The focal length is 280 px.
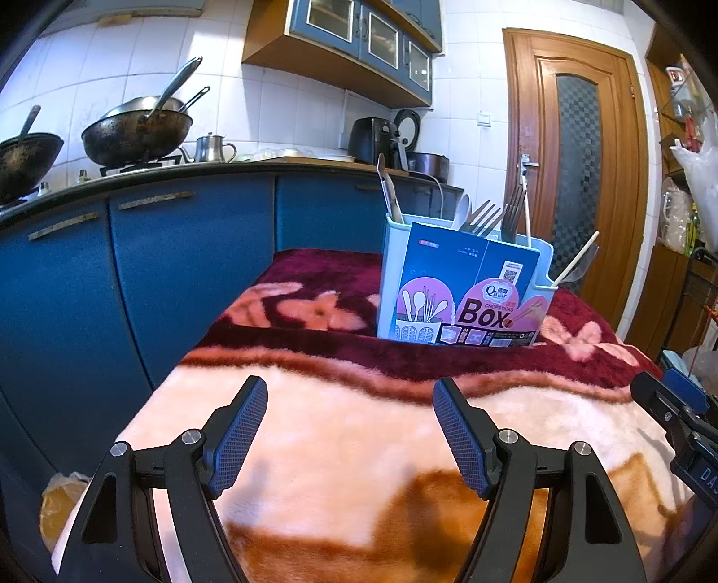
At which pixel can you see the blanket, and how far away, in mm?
(340,448), 149 mm

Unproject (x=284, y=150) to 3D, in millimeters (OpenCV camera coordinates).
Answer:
(-256, -587, 896)

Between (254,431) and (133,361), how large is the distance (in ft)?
1.743

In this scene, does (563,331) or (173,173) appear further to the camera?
(173,173)

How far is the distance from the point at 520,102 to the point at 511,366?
1.595m

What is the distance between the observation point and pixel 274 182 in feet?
1.911

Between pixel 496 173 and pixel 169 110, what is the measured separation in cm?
152.4

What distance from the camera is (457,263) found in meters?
0.216

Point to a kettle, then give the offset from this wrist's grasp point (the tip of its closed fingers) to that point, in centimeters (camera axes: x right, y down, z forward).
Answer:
(213, 148), offset (-48.0, -58.0, 62.2)

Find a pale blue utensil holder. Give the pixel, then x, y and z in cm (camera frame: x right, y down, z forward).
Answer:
(390, 278), at (3.4, -2.5, 24.4)

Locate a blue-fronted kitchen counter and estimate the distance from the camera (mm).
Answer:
(193, 233), 471 mm

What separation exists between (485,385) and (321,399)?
0.129 m

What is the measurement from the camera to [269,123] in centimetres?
96.9

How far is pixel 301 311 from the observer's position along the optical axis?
320 mm

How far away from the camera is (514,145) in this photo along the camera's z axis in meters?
1.124

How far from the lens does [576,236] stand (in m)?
1.077

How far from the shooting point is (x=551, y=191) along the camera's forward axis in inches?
42.81

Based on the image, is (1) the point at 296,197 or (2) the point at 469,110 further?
(2) the point at 469,110

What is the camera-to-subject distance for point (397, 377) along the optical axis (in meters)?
0.208

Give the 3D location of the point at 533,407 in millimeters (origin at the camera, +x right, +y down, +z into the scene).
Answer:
(141, 79, 173)

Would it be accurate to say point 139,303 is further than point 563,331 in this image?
Yes
